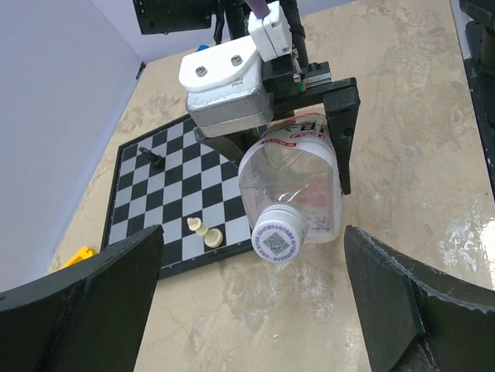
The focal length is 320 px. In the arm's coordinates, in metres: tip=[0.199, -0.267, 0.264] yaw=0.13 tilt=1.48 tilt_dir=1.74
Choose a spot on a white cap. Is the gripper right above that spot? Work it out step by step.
White cap: at (280, 229)
Going straight down, the gripper lands at: (361, 335)
Offset right in the picture ≈ 0.001 m
Offset up in the picture ≈ 0.018 m
Picture right, in the arm's axes = (cos(yaw), sin(yaw)) = (cos(0.13), sin(0.13)) = (0.992, 0.130)
Picture up, in the arm's axes = (-sin(yaw), cos(yaw)) = (-0.130, 0.992)
Move = offset right * picture right + offset up * picture up = 0.001 * (0.992, 0.130) + 0.018 * (-0.130, 0.992) = (-0.001, 0.018) m
New position = tip + move = (0.199, -0.267) + (-0.001, 0.018) = (0.198, -0.249) m
Distance to move = sqrt((-0.001)^2 + 0.018^2) = 0.018 m
Lined up (within 0.02 m)? 0.018 < 0.02, so yes
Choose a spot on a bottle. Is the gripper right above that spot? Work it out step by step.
Bottle: at (290, 186)
Going straight down, the gripper lands at: (361, 335)
Offset right in the picture ≈ 0.001 m
Offset up in the picture ≈ 0.061 m
Picture right, in the arm's axes = (cos(yaw), sin(yaw)) = (cos(0.13), sin(0.13)) = (0.992, 0.130)
Picture up, in the arm's axes = (-sin(yaw), cos(yaw)) = (-0.130, 0.992)
Move = offset right * picture right + offset up * picture up = 0.001 * (0.992, 0.130) + 0.061 * (-0.130, 0.992) = (-0.007, 0.061) m
New position = tip + move = (0.199, -0.267) + (-0.007, 0.061) = (0.192, -0.206) m
Distance to move = sqrt((-0.007)^2 + 0.061^2) = 0.061 m
Lined up (within 0.02 m)? 0.061 >= 0.02, so no
